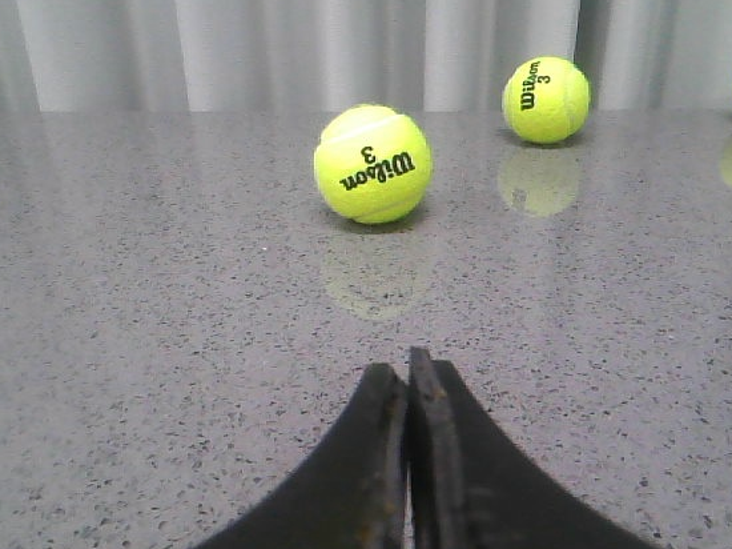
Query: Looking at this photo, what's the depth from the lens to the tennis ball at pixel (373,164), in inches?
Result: ~13.8 in
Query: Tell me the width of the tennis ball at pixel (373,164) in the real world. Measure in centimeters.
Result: ~6.6 cm
